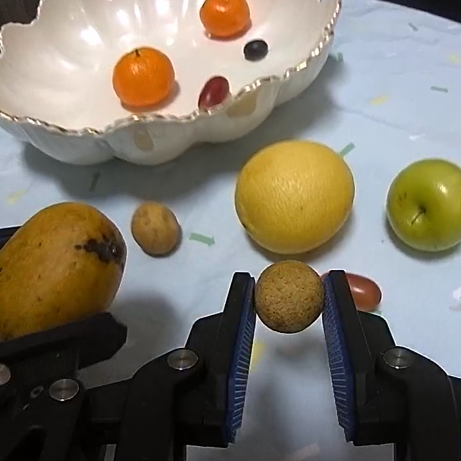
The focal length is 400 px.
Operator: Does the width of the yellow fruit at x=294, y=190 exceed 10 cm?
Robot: nope
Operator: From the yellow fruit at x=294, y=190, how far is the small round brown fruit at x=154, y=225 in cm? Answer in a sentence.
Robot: Measured in 3D, the distance from the yellow fruit at x=294, y=190 to the small round brown fruit at x=154, y=225 is 7.4 cm.
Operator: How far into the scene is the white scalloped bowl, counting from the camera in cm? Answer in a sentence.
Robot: The distance between the lens and the white scalloped bowl is 28.4 cm.
